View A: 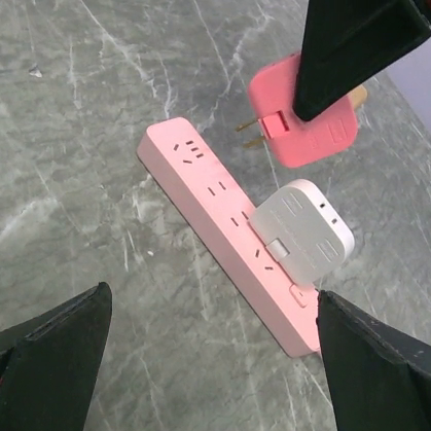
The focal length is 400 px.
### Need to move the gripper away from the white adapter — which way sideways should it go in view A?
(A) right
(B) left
(B) left

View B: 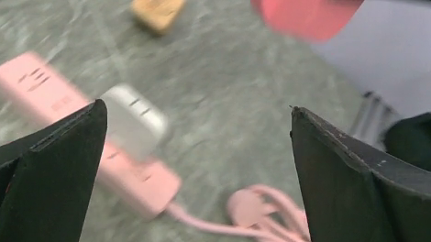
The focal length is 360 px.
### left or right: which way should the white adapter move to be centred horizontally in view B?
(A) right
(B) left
(A) right

